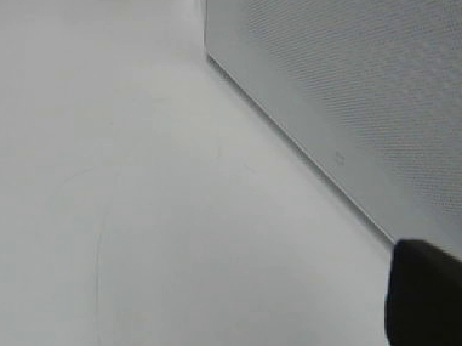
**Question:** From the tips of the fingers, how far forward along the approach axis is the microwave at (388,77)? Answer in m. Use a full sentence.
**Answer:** Counting only the direction the gripper points, the microwave at (388,77) is ahead of the jaw tips by 0.237 m.

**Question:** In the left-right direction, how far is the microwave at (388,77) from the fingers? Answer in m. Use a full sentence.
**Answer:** The left/right gap between the gripper fingers and the microwave at (388,77) measures 0.130 m right.

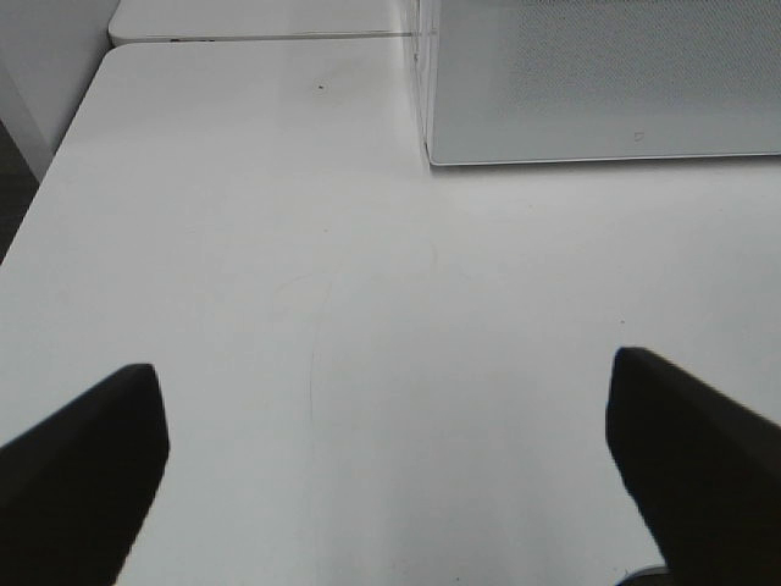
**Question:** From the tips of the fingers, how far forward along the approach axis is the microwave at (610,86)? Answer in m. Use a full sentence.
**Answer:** Counting only the direction the gripper points, the microwave at (610,86) is ahead of the jaw tips by 0.392 m.

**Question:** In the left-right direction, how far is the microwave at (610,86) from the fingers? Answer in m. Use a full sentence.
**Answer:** The left/right gap between the gripper fingers and the microwave at (610,86) measures 0.181 m right.

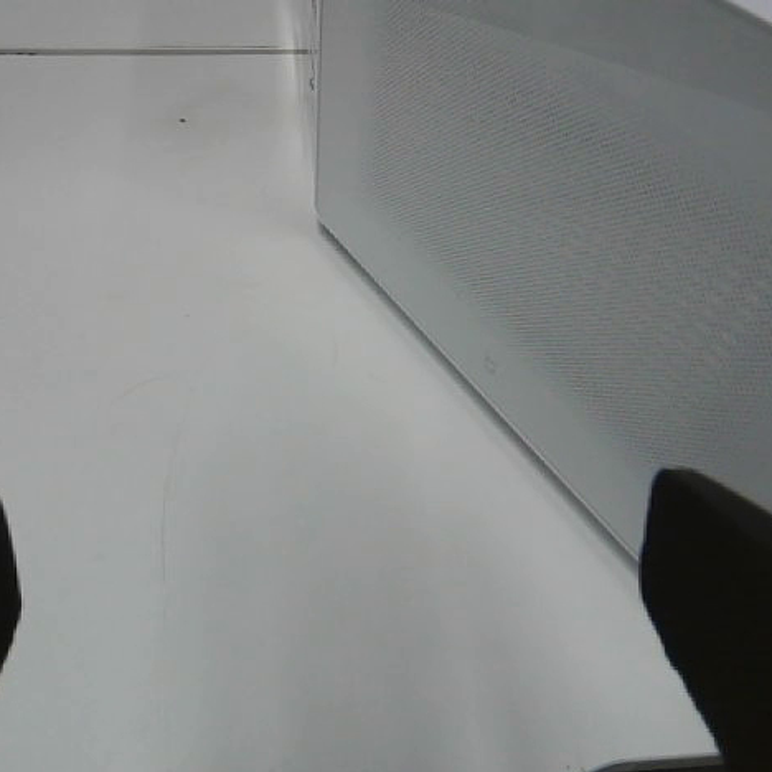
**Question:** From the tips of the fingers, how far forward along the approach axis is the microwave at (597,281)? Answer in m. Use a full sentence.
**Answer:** Counting only the direction the gripper points, the microwave at (597,281) is ahead of the jaw tips by 0.224 m.

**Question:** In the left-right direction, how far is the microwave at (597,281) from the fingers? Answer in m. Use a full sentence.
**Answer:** The left/right gap between the gripper fingers and the microwave at (597,281) measures 0.113 m right.

